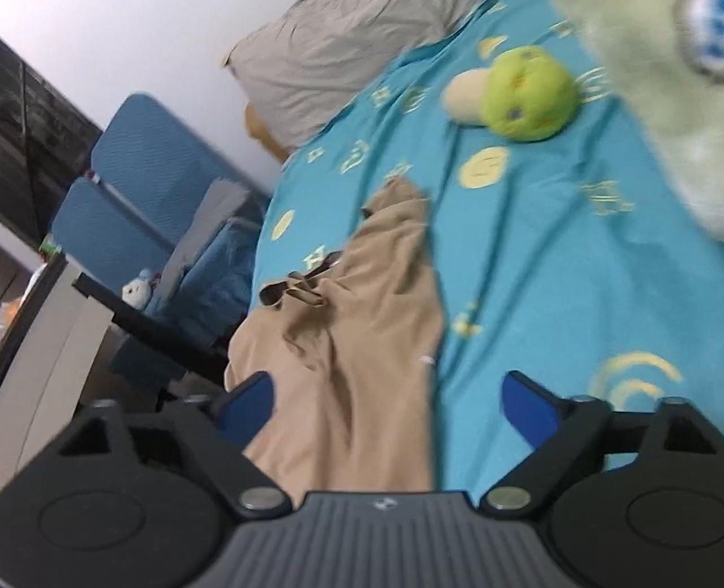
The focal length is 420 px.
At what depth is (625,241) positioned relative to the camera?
0.298m

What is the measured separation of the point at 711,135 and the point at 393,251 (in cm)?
32.4

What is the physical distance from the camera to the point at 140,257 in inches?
57.12

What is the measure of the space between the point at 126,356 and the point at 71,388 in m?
0.643

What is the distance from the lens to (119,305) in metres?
0.846

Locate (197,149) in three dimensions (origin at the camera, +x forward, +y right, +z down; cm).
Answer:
(126.2, -54.9, -47.1)

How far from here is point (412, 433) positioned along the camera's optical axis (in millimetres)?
312

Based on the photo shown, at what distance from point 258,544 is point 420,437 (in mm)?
272

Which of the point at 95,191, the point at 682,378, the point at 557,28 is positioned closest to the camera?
the point at 682,378

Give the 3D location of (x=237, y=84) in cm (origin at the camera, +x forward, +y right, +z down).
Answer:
(113.2, -38.8, -63.1)

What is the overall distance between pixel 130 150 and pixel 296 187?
0.791 m

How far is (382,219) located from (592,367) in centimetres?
27.6

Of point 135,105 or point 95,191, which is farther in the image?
point 95,191

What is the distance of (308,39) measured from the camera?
2.897 feet

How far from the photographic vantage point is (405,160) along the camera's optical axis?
59.9 centimetres

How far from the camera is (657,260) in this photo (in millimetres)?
272

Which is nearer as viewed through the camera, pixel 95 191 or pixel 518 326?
pixel 518 326

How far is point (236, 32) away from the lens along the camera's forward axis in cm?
101.2

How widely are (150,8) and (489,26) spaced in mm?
981

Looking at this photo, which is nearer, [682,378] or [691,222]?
[682,378]

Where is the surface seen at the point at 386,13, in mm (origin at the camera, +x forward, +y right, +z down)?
(818, 49, -647)

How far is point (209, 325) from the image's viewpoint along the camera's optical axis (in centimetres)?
121.3

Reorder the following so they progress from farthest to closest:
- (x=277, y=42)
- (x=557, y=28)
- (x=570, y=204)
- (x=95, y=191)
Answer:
(x=95, y=191), (x=277, y=42), (x=557, y=28), (x=570, y=204)
